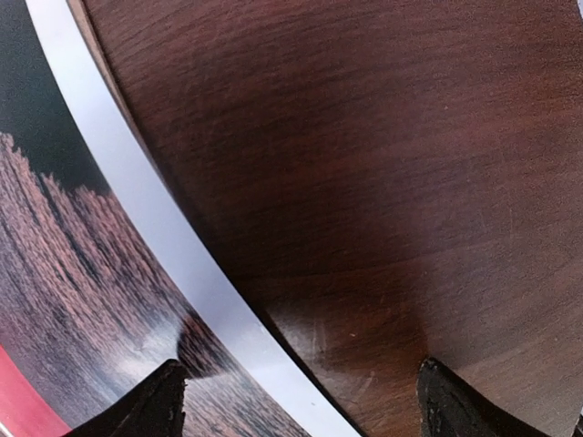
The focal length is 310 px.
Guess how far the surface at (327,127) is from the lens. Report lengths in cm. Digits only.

7.5

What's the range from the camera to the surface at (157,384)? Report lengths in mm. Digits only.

74

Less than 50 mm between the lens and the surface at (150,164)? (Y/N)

N

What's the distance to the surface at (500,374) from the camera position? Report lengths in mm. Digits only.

94

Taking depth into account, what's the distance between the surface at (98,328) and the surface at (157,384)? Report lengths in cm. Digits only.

4.0

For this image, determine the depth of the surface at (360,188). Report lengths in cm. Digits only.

7.9

